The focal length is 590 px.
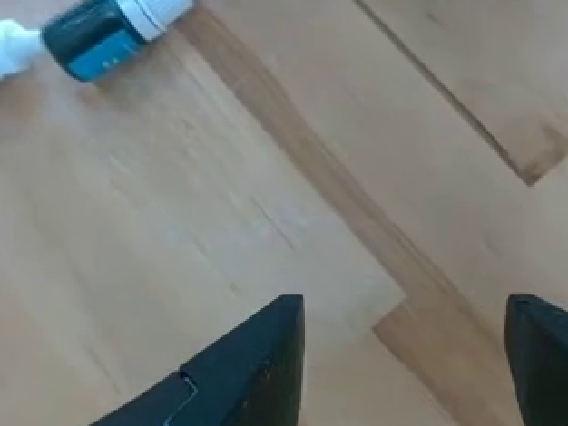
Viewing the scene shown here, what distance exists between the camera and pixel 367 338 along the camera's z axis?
15.7 centimetres

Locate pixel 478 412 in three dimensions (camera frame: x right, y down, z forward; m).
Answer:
(0.050, 0.052, 0.147)

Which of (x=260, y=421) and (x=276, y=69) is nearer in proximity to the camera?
(x=260, y=421)

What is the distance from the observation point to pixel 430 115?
0.526 ft

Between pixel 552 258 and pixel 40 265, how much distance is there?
0.146 metres

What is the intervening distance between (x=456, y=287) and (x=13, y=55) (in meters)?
0.142

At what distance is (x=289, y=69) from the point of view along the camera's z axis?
172 millimetres

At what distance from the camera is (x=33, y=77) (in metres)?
0.193

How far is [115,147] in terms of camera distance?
0.183 metres

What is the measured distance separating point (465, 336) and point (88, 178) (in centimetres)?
11.8

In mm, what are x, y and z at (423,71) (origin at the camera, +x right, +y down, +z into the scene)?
(39, -40, 162)

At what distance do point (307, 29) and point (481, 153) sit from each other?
6.1 centimetres

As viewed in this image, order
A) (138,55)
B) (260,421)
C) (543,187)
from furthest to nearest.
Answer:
(138,55) → (543,187) → (260,421)

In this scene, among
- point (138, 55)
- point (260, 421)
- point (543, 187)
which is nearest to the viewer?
point (260, 421)

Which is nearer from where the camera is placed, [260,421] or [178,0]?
[260,421]

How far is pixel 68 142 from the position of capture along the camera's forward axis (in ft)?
0.614

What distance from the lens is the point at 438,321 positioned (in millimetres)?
153

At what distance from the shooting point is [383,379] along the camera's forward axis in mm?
155

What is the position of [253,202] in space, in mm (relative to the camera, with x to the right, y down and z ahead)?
(-8, -3, 170)

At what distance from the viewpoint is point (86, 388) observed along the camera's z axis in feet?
0.577

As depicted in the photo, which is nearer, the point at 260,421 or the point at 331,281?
the point at 260,421

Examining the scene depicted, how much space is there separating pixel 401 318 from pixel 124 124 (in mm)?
99

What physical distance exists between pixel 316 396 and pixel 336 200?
5.4 centimetres
